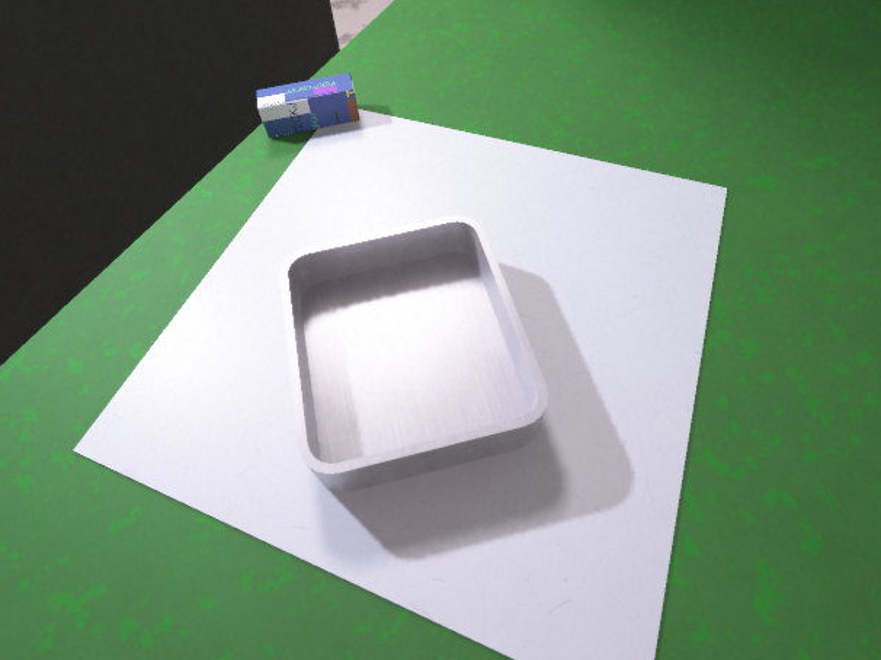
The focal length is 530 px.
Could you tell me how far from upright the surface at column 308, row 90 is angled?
~89°

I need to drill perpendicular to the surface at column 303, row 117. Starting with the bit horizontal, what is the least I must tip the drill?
~0°

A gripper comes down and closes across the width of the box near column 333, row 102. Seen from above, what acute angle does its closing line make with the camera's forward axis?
~13°

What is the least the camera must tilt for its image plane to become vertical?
~59°

